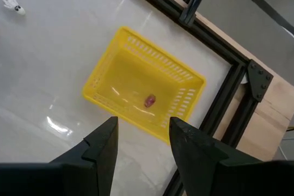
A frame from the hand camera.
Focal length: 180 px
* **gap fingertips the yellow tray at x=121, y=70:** 19.9 cm
